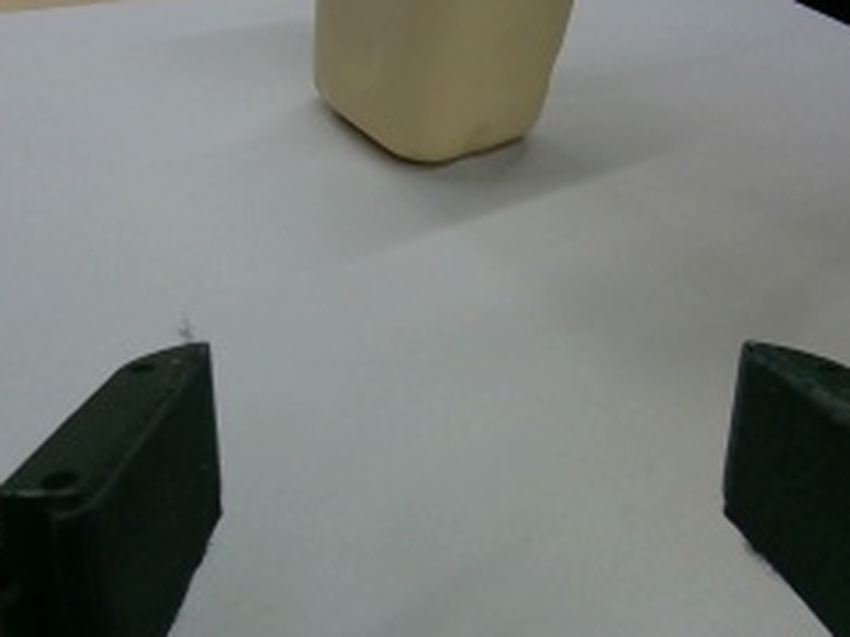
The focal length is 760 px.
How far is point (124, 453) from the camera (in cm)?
7.1
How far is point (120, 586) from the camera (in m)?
0.07
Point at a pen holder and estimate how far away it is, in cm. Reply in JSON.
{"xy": [449, 33], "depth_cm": 26.9}
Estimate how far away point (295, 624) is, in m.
0.17
